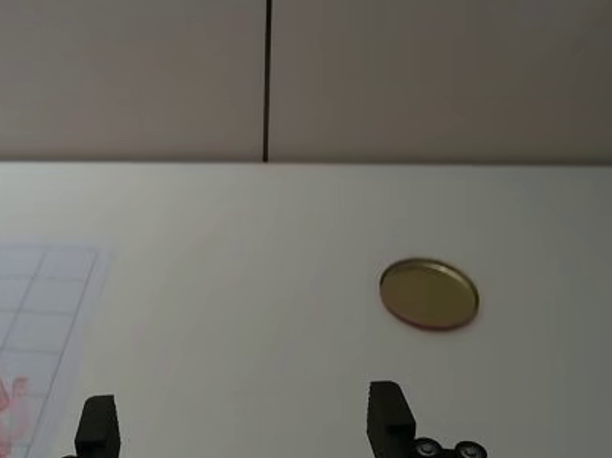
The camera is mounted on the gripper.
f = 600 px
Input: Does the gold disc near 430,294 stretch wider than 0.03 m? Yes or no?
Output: Yes
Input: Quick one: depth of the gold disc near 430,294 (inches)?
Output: 15.8 in
